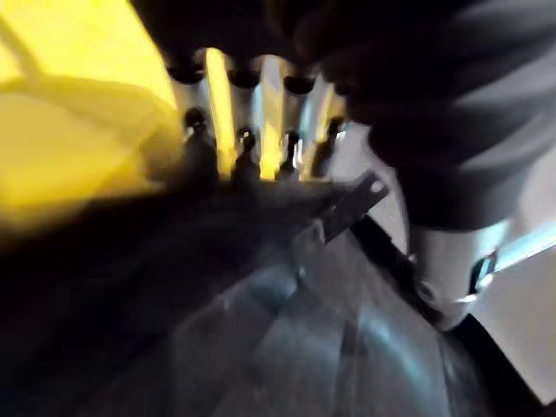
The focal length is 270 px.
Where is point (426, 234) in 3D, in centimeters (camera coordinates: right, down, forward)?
(3.3, 0.3, 6.4)

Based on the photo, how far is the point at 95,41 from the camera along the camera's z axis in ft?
0.477

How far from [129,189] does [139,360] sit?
95mm

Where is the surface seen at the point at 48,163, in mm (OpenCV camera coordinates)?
(-98, -25, 113)

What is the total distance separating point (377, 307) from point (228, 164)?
0.248 ft

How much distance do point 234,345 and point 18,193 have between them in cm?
10.8

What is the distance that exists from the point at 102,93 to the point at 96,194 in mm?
56

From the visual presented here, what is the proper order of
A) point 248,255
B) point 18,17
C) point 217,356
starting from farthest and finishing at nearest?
point 18,17 → point 248,255 → point 217,356

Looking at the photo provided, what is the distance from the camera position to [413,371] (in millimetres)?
78

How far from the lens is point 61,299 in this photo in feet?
0.222

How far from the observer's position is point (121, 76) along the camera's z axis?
0.152 metres

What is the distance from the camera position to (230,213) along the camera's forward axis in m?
0.093

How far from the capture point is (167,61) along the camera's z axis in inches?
3.04

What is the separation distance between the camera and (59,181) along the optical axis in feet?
0.377

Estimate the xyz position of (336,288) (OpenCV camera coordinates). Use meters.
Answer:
(0.017, 0.021, 0.087)

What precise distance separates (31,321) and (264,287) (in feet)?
0.178

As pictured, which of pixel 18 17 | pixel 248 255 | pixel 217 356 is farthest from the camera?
pixel 18 17

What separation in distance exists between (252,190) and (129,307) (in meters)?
0.055

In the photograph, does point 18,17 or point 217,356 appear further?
point 18,17

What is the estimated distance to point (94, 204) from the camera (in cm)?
9.6

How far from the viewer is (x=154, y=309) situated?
0.218 ft

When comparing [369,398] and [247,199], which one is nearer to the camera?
[369,398]

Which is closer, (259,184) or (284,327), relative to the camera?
(284,327)
